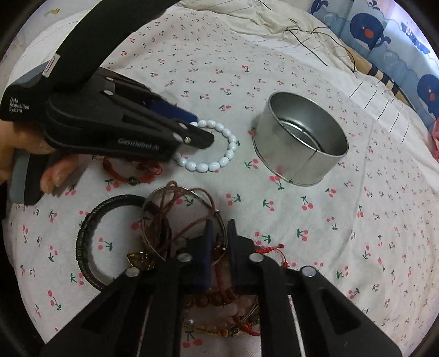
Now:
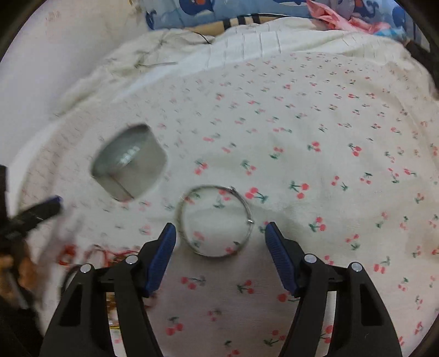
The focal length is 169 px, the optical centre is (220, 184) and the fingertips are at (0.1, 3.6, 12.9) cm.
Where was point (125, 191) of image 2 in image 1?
[294, 173]
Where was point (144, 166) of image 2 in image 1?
[321, 163]
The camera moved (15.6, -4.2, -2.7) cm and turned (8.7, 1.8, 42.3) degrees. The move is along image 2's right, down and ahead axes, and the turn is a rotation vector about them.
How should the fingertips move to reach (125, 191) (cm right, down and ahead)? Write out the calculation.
Match in image 1: (294, 173)
Lens distortion: too large to triangulate
Depth by eye ~ 17.5 cm
Right of the camera ~ -11.0 cm
Down from the camera ~ 0.9 cm
From the fingertips = (right, down, depth) - fingertips = (-11.0, 0.9, 17.5) - (0.1, 3.6, 12.9) = (-11.1, -2.7, 4.6) cm
Between the fingers? no
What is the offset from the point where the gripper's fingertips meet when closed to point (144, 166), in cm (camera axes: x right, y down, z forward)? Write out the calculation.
Match in image 1: (321, 163)
Lens distortion: too large to triangulate
Depth by eye ~ 17.3 cm
Right of the camera ~ -8.4 cm
Down from the camera ~ -1.9 cm
From the fingertips = (right, down, depth) - fingertips = (-8.4, -1.9, 17.3) - (0.1, 3.6, 12.9) = (-8.5, -5.5, 4.4) cm
Between the fingers? no
